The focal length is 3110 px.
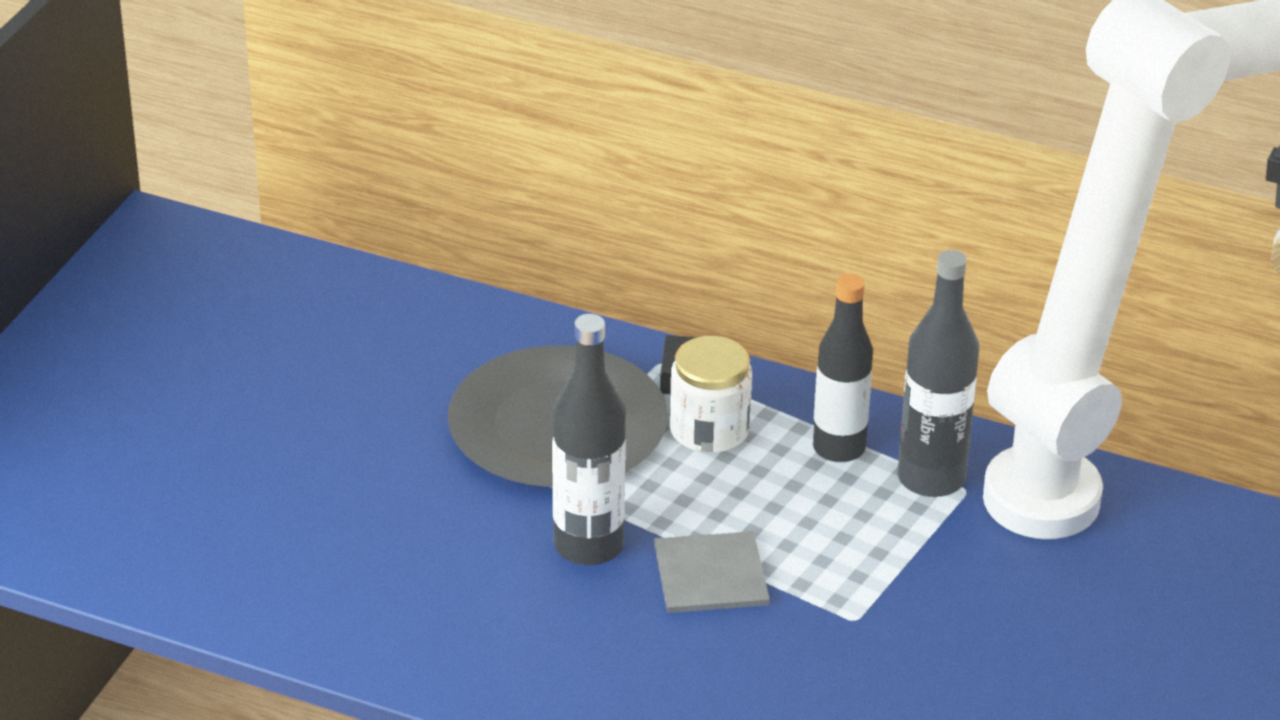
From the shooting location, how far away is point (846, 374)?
3389 mm

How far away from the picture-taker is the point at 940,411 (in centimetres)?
334.8

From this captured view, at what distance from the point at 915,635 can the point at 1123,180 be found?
52.2 cm

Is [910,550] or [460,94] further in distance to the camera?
[460,94]

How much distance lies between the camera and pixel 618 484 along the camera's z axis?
3.28 m

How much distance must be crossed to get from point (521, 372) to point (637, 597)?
385 mm

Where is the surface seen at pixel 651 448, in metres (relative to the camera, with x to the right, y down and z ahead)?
(0.013, 0.098, 3.461)

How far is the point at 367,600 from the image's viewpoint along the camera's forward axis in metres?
3.29

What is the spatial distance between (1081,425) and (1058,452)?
1.48 inches

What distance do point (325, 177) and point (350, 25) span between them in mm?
259

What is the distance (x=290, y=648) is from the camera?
3229 millimetres

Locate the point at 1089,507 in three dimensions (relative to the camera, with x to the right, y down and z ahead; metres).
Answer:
(0.486, 0.160, 3.369)

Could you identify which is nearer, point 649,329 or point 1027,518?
point 1027,518

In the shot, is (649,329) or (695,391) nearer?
(695,391)

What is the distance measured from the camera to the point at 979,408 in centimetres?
396.4

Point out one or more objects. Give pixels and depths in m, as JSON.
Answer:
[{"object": "plate", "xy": [520, 411], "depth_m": 3.524}, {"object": "jar", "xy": [711, 394], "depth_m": 3.421}]

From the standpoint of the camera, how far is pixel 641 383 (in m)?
3.55

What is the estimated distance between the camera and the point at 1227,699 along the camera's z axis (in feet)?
10.46
